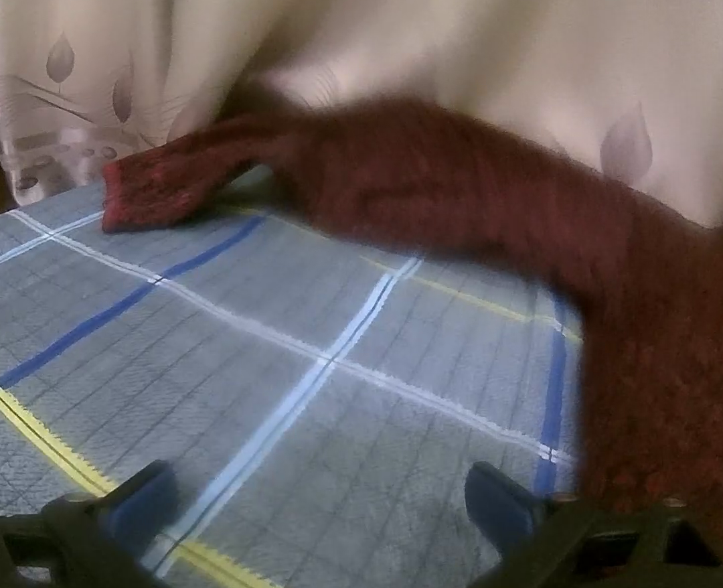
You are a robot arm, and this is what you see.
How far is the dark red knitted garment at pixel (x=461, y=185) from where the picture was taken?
~33.9 cm
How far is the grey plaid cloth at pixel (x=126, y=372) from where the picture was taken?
~18.5 cm
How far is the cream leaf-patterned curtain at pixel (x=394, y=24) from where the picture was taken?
~40.0 cm
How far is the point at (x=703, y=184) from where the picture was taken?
~38.2 cm
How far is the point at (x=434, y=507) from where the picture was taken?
~15.8 cm
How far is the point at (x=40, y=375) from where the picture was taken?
~17.1 cm
